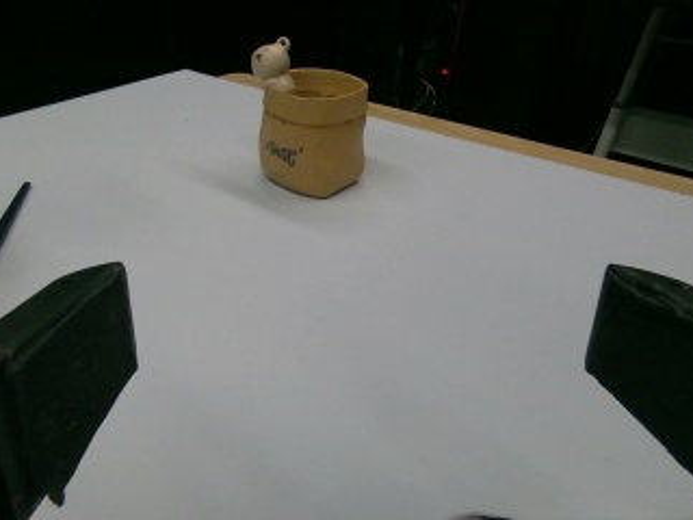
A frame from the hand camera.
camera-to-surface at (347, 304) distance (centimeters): 26.3
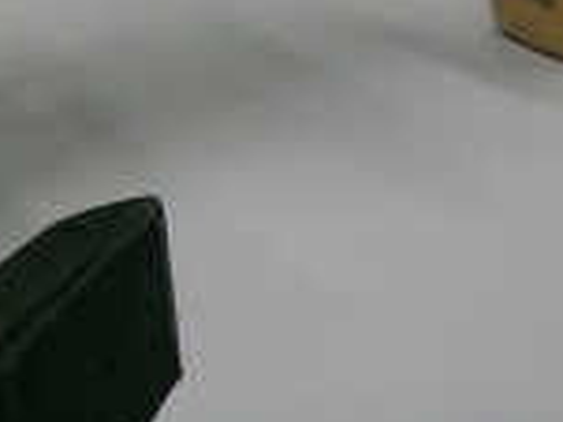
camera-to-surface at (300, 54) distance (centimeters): 38.5
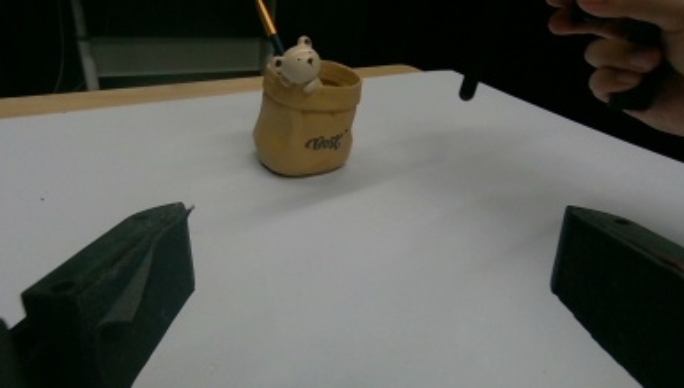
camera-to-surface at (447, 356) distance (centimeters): 19.9
